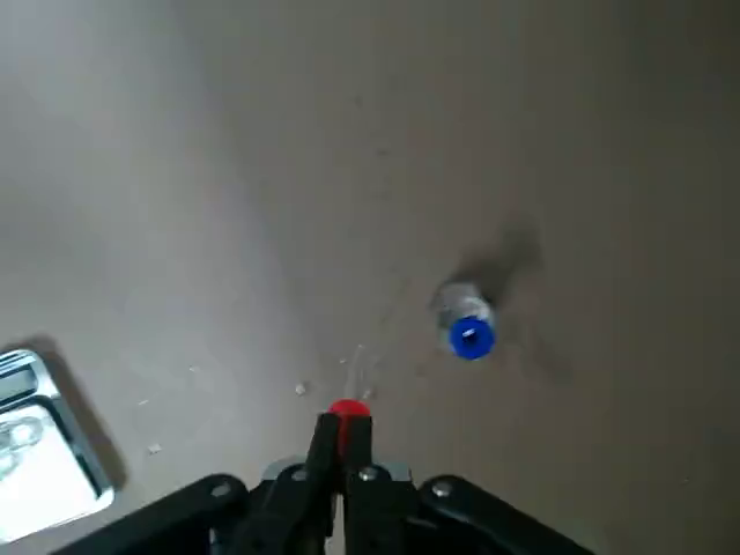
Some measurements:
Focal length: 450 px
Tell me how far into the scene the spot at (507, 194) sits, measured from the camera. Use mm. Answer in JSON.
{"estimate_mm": 447}
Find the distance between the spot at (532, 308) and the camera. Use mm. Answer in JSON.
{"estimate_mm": 469}
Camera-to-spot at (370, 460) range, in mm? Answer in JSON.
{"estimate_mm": 116}
